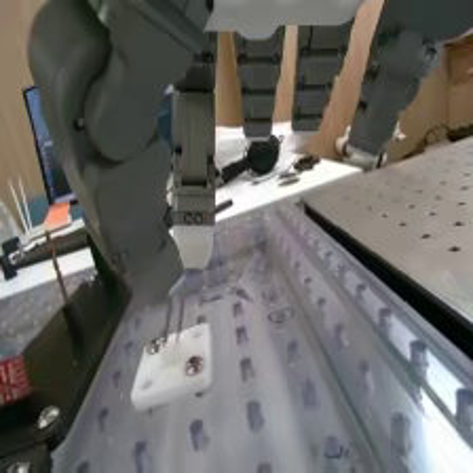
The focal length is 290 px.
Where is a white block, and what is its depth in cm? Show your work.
Pixel: (176, 368)
Endpoints: (133, 380), (209, 354)
Size in pixels = sqrt((209 - 133)^2 + (380 - 354)^2) = 80 px
Real size ≈ 4.1 cm
Distance = focal length * real size / size in pixels = 290 * 4.1 / 80 = 14.9 cm
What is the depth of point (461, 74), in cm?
254.2
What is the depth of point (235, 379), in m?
0.141
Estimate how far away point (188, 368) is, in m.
0.147
